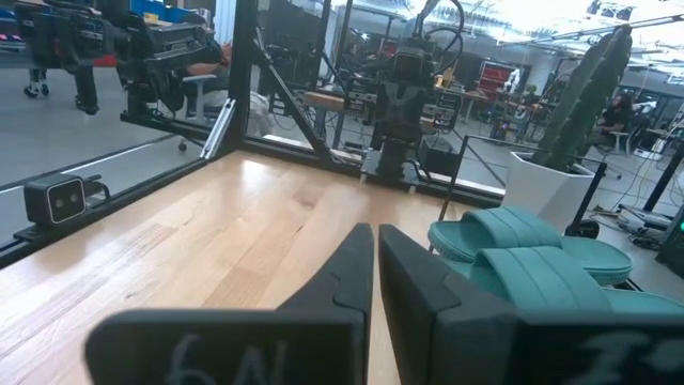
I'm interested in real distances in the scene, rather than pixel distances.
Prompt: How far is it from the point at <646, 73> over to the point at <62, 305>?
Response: 4.885 meters

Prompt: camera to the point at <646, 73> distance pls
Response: 3.576 meters

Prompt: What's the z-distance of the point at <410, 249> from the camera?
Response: 0.087 meters

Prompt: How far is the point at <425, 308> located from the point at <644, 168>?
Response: 4.646 meters

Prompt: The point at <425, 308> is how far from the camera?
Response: 0.064 meters

